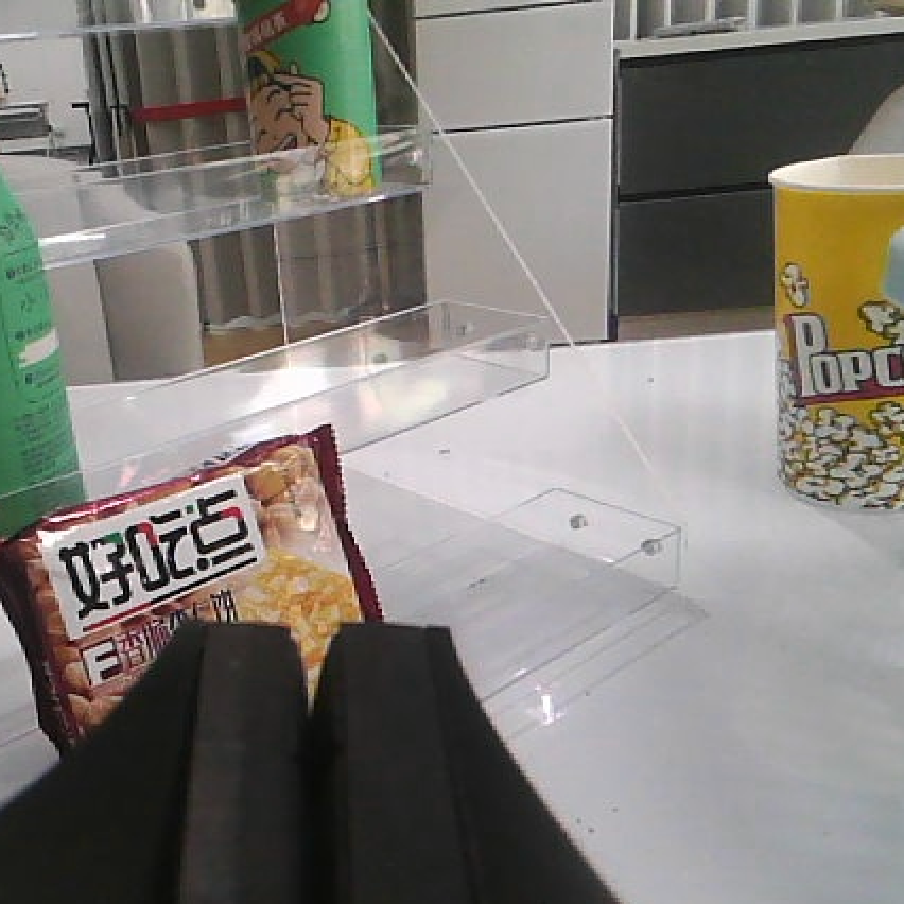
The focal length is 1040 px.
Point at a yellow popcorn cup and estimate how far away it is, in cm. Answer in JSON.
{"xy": [858, 359], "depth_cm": 54.0}
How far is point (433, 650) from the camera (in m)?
0.107
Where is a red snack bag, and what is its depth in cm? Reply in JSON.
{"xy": [240, 540], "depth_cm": 38.0}
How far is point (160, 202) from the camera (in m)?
0.465
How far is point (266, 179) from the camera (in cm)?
49.4
